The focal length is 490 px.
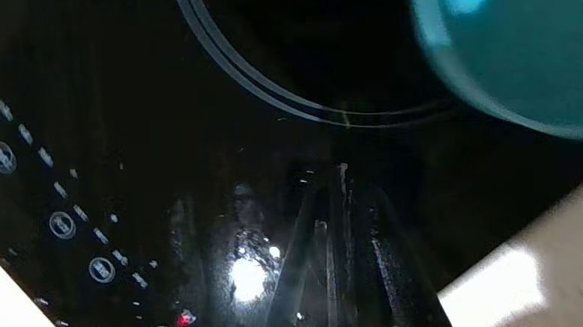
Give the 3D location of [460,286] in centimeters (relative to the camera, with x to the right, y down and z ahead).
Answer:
(8.1, 5.9, 22.9)

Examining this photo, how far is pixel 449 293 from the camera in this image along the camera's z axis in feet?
0.756

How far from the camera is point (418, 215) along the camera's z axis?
0.227 metres

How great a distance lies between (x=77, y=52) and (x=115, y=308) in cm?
12.9

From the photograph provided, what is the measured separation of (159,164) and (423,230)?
0.130m

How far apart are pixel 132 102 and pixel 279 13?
0.081 m

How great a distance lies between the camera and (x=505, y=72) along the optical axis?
19.1 cm

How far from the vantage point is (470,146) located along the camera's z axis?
0.221 m

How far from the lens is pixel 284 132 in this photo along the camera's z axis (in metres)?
0.229

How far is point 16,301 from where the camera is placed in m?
0.255

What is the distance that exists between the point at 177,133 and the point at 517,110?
0.148 meters

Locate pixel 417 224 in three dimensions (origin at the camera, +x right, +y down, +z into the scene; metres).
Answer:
(0.059, 0.029, 0.227)

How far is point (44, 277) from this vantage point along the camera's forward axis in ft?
0.823

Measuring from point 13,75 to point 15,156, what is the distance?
3.9cm

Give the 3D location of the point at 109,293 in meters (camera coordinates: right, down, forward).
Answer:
(-0.094, 0.067, 0.248)

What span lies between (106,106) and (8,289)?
0.374ft

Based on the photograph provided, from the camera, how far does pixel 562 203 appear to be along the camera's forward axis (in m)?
0.219

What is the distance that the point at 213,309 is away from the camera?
0.243 metres
